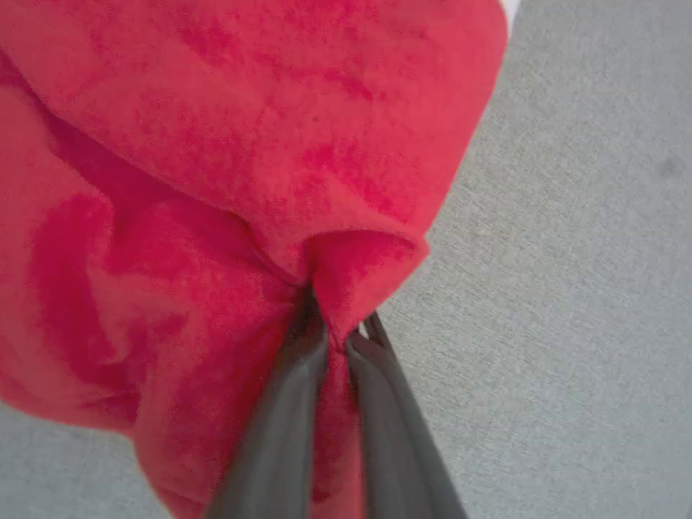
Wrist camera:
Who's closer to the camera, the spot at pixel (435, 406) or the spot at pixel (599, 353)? The spot at pixel (435, 406).
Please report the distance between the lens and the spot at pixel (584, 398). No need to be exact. 210 mm.
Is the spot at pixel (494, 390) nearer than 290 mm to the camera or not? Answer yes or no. Yes.
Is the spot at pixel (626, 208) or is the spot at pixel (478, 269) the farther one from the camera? The spot at pixel (626, 208).
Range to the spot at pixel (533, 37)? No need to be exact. 183 mm.
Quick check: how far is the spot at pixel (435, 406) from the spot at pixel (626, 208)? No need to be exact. 163 mm.
